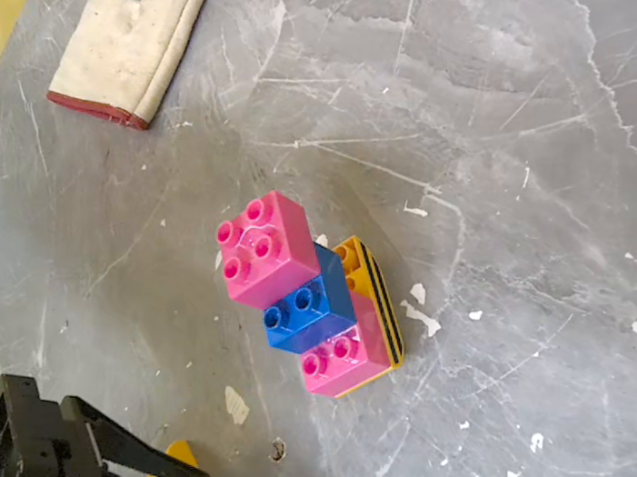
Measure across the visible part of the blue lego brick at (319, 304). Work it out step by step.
Actual size ≈ 3.8 cm
Endpoints: (284, 350), (344, 273)
Apparent size = √((344 − 284)² + (350 − 273)²) = 98 px
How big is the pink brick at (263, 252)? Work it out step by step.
Actual size ≈ 3.7 cm
Endpoints: (224, 273), (308, 228)
Apparent size = √((308 − 224)² + (273 − 228)²) = 95 px
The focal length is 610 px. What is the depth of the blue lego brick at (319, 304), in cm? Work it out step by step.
Distance from the camera = focal length × actual size / apparent size = 610 × 3.8 / 98 = 23.7 cm
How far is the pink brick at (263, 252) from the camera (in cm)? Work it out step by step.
Distance from the camera = focal length × actual size / apparent size = 610 × 3.7 / 95 = 23.8 cm
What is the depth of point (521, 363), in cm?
25.4
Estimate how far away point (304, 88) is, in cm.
36.0
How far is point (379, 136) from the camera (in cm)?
32.4
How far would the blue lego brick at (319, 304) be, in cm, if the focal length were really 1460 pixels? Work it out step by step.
Distance from the camera = focal length × actual size / apparent size = 1460 × 3.8 / 98 = 56.6 cm
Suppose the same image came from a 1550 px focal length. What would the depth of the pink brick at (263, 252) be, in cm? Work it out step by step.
Distance from the camera = focal length × actual size / apparent size = 1550 × 3.7 / 95 = 60.4 cm
